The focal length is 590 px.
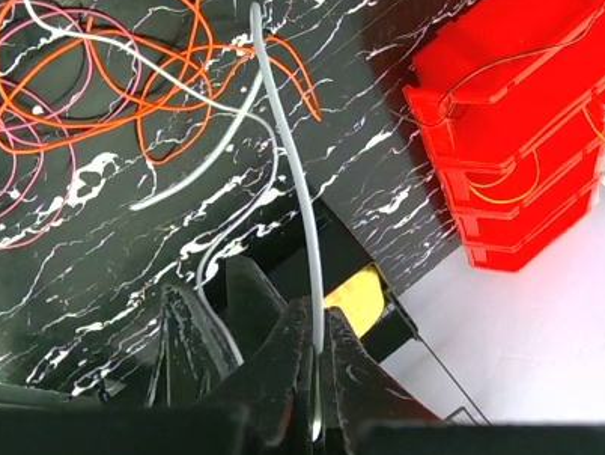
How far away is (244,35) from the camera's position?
352mm

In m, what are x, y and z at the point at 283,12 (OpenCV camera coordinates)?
(-0.011, -0.129, 0.356)

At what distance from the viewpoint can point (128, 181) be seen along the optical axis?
383 millimetres

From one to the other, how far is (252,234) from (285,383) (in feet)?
1.394

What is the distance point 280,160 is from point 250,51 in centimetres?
11.2

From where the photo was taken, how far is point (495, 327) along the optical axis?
2.830ft

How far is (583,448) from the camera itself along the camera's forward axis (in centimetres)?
3.2

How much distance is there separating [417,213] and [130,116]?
413mm

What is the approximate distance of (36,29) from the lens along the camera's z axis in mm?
279

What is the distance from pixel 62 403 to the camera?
0.529 m

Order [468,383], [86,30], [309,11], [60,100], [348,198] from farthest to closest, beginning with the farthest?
[468,383] > [348,198] > [309,11] > [60,100] > [86,30]

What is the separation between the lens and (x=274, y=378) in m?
0.092

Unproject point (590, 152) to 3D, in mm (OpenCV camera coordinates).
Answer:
(323, -84, 643)

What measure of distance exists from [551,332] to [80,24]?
2.494ft

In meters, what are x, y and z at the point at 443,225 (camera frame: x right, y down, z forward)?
(0.183, -0.003, 0.755)

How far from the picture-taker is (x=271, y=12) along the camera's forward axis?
35.1cm

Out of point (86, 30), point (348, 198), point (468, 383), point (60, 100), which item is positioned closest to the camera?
point (86, 30)

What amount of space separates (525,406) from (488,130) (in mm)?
476

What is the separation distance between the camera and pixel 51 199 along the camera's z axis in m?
0.358

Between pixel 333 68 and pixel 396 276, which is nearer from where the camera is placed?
pixel 333 68

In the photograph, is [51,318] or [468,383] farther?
[468,383]

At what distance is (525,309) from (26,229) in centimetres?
71.2

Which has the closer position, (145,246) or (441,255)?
(145,246)
